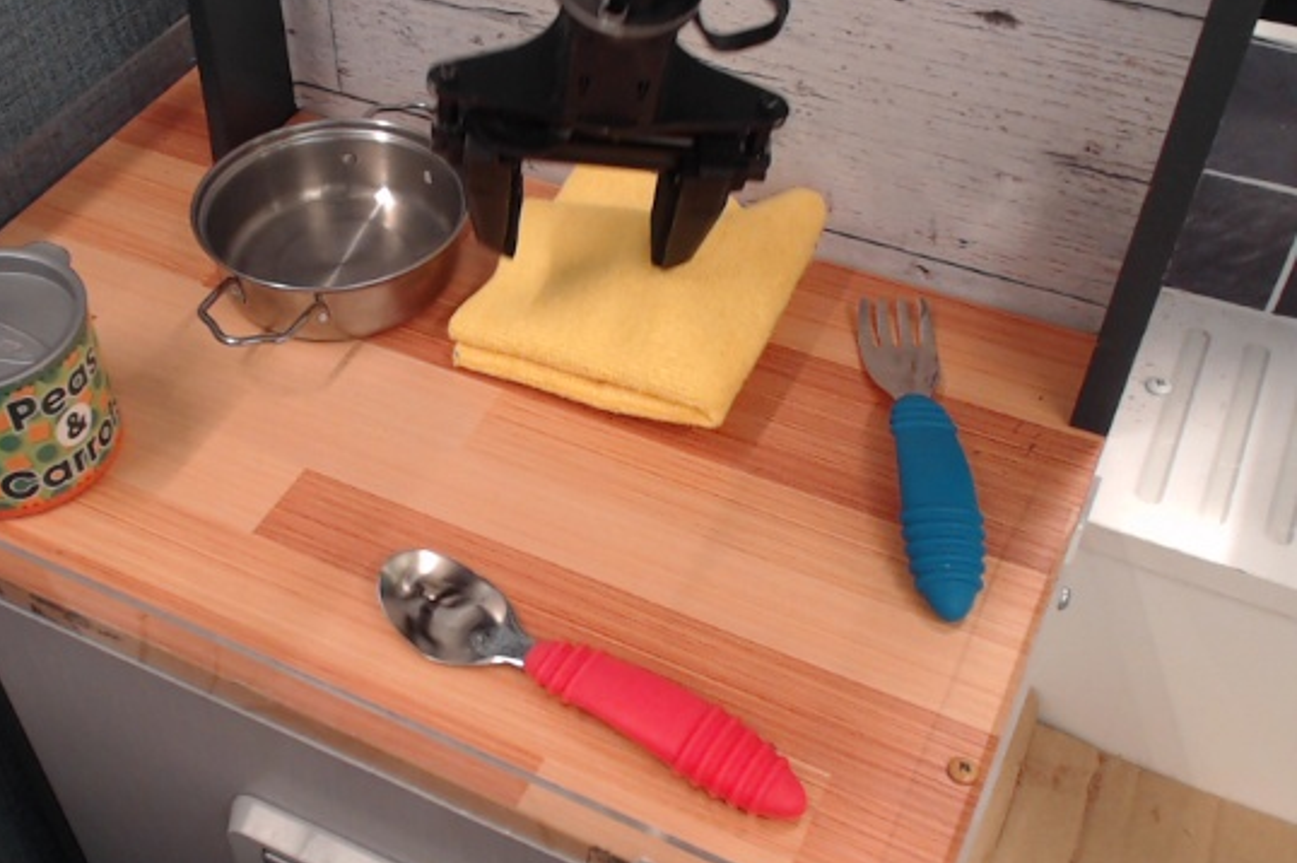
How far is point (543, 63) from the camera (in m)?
0.423
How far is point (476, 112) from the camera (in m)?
0.426
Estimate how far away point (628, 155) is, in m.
0.436
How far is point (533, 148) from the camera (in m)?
0.435
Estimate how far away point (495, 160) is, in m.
0.426
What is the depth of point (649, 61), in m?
0.393
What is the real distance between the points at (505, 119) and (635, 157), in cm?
4.1
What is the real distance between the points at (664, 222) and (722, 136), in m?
0.050
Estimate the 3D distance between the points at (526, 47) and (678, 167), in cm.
5.8
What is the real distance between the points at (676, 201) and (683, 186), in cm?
1.4
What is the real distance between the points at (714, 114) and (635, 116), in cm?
2.4
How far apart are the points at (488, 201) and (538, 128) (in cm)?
2.7
